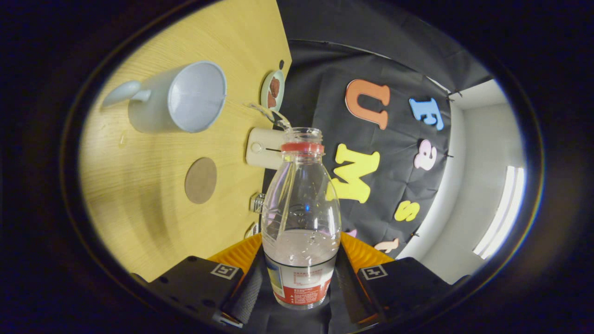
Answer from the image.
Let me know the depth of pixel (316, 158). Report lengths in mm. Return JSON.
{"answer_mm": 106}
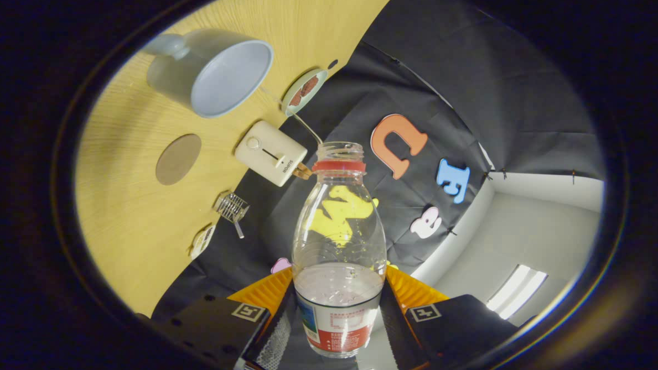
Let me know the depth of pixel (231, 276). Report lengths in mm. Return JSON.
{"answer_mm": 844}
